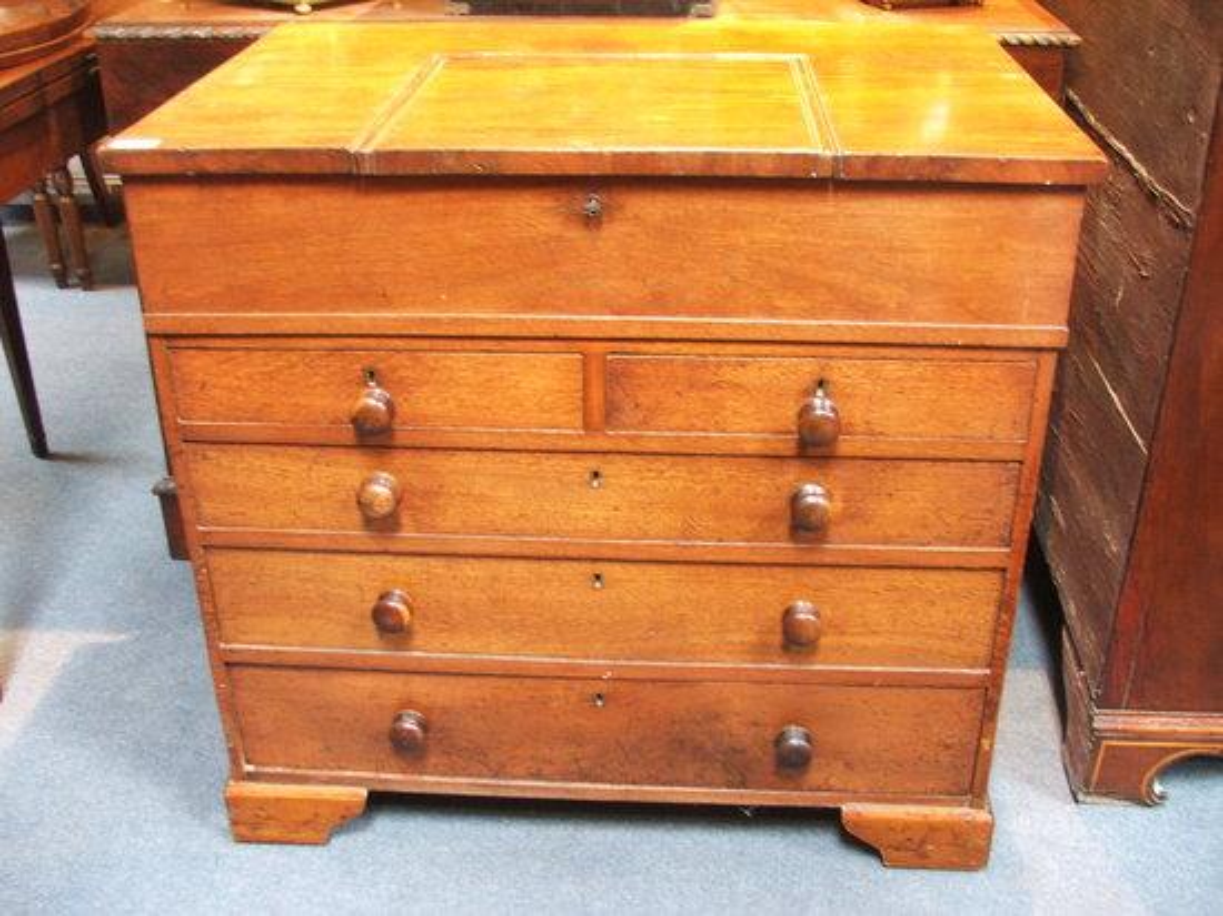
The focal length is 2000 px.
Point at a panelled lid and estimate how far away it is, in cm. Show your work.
Pixel: (612, 110)
Opposite edges: (105, 154), (1057, 110)
Span in pixels = sqrt((1057 - 105)^2 + (154 - 110)^2) = 953 px
Physical span: about 97.4 cm
Distance = focal length * physical span / span in pixels = 2000 * 97.4 / 953 = 204.4 cm
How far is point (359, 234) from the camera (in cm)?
197.9
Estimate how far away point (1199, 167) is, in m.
2.07
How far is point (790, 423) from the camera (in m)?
2.04
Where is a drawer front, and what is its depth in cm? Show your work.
Pixel: (612, 252)
Opposite edges: (145, 245), (1072, 259)
Span in pixels = sqrt((1072 - 145)^2 + (259 - 245)^2) = 927 px
Physical span: about 91.4 cm
Distance = focal length * physical span / span in pixels = 2000 * 91.4 / 927 = 197.2 cm
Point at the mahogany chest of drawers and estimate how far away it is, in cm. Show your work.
Pixel: (608, 410)
Opposite edges: (154, 370), (1041, 436)
Span in pixels = sqrt((1041 - 154)^2 + (436 - 370)^2) = 889 px
Physical span: about 92.2 cm
Distance = focal length * physical span / span in pixels = 2000 * 92.2 / 889 = 207.4 cm
